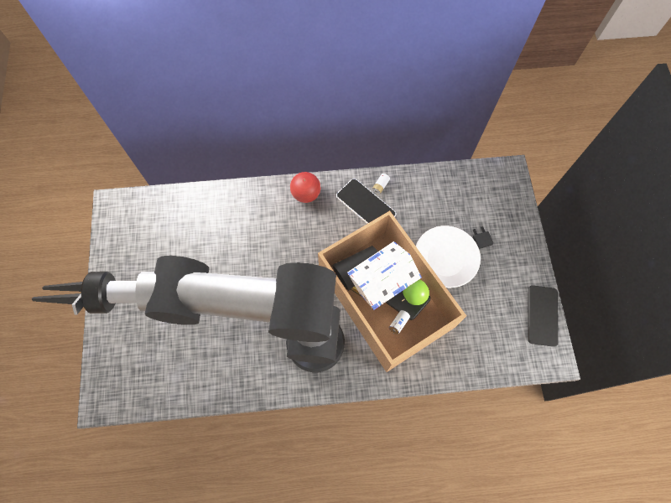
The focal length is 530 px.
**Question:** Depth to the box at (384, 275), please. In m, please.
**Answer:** 1.14

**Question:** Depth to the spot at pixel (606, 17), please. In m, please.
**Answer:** 2.38

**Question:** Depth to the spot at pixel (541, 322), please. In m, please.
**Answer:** 1.28

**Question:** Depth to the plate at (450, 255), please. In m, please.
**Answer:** 1.34

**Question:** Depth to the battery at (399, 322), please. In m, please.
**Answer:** 1.17

